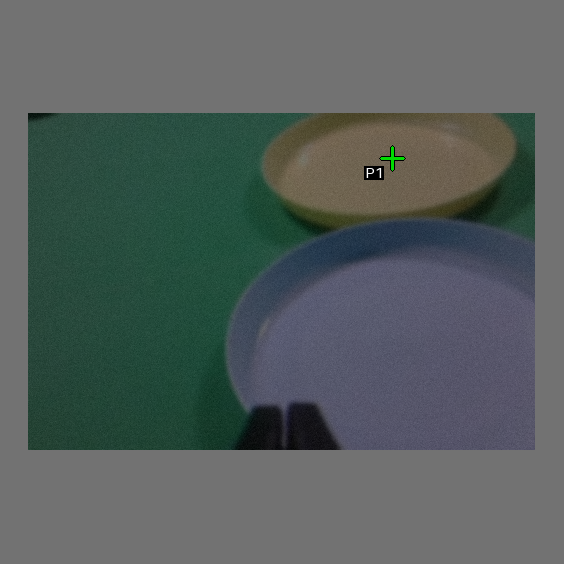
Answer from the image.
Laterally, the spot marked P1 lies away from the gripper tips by 0.095 m to the right.
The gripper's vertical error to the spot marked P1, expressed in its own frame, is 0.007 m up.
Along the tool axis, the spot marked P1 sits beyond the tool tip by 0.398 m.
